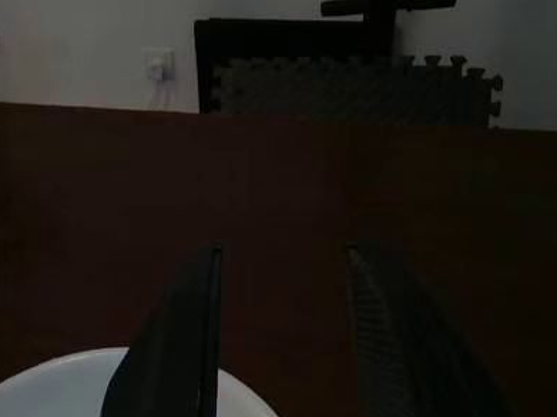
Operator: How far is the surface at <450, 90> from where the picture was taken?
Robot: 1.058 m
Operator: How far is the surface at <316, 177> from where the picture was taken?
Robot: 0.429 m
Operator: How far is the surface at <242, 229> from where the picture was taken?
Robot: 0.375 m
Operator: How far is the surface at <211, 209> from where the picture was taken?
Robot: 0.394 m
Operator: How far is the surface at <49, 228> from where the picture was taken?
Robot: 0.374 m
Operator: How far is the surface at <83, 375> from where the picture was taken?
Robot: 0.227 m
